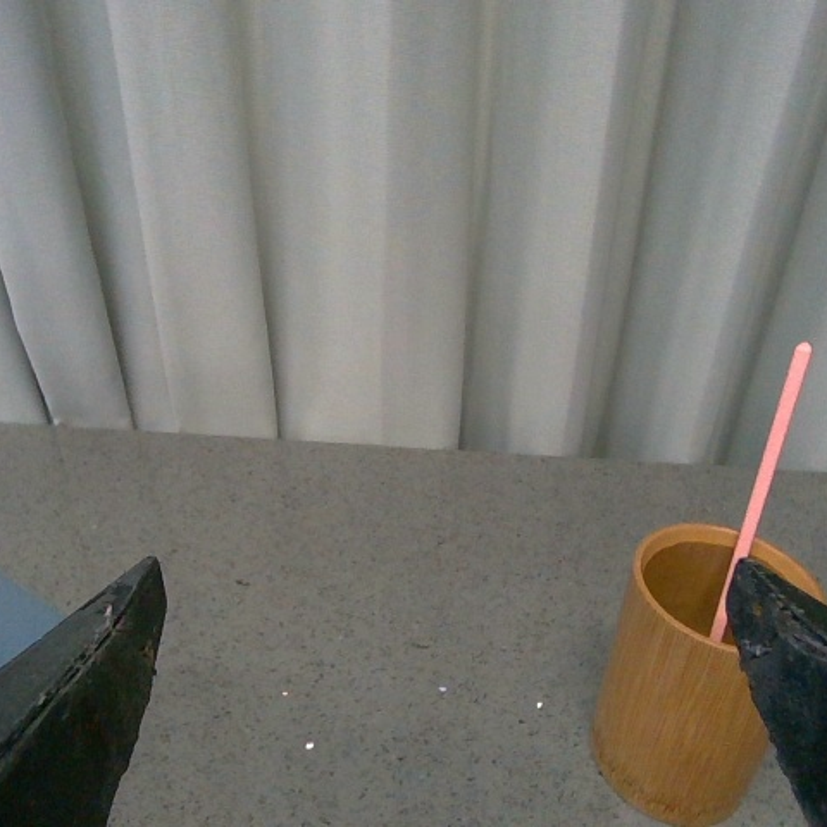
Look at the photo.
Straight-line range from the fingertips to the coral-pink chopstick at (802, 354): 12 inches.
Right now, the bamboo holder at (679, 733) is 11 inches from the gripper tips.
